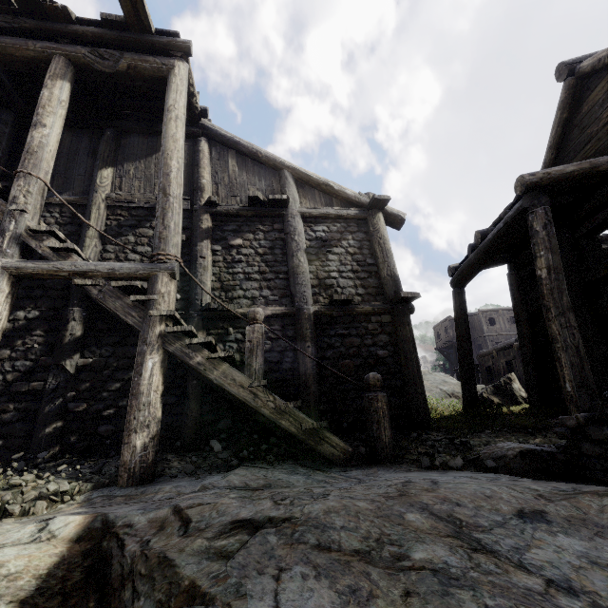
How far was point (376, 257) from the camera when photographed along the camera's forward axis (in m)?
8.19

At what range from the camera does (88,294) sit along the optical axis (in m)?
6.58

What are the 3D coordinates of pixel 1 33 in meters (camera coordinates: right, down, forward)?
(-6.49, -5.80, 6.52)

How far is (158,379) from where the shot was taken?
172 inches

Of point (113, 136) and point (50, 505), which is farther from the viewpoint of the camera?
point (113, 136)

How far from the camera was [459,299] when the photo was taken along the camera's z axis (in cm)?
1042

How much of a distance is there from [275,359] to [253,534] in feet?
14.6

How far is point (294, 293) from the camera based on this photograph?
7410mm

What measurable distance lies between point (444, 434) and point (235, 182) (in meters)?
7.86

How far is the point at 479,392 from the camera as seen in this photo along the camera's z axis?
44.8 feet

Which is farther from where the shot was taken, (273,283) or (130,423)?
(273,283)

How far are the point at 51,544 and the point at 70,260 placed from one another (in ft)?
12.7

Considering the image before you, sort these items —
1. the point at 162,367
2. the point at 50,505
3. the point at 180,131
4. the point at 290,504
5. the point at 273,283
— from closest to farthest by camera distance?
the point at 290,504
the point at 50,505
the point at 162,367
the point at 180,131
the point at 273,283

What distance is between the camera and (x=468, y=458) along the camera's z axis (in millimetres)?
4148

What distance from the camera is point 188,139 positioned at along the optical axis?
8.74 meters

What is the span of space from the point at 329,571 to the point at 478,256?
8836mm

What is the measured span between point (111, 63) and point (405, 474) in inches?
368

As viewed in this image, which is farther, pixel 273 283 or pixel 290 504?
pixel 273 283

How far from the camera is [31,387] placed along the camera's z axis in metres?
5.92

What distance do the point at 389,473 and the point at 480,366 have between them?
20.4 metres

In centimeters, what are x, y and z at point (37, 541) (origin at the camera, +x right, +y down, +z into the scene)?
(-216, 193, 247)

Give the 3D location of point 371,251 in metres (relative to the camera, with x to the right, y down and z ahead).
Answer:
(1.86, -1.45, 8.34)

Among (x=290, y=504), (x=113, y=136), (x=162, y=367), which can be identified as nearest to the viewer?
(x=290, y=504)
